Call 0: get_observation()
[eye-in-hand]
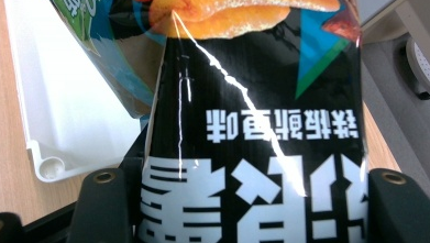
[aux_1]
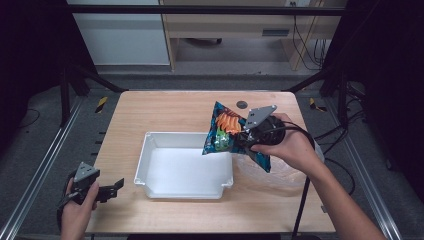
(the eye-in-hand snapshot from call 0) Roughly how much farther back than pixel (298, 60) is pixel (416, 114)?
1415 mm
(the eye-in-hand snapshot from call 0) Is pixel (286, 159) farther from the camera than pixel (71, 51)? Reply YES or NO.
NO
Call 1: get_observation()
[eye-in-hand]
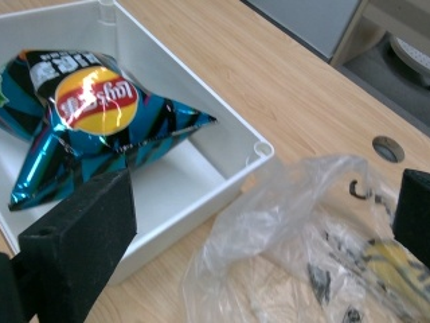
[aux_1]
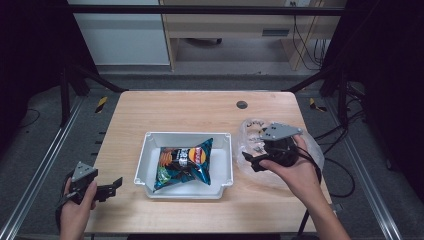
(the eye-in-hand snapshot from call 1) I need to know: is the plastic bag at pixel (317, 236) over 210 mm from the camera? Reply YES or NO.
YES
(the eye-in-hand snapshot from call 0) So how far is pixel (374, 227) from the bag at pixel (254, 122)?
44 mm
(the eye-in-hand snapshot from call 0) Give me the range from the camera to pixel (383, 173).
76 mm
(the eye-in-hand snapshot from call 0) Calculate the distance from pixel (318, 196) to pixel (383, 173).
29 mm
